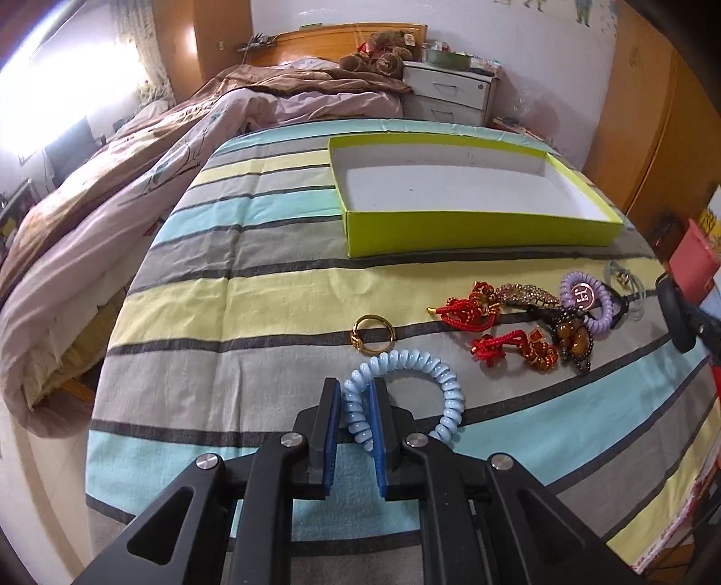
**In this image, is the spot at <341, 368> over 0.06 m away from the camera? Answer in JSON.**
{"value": true}

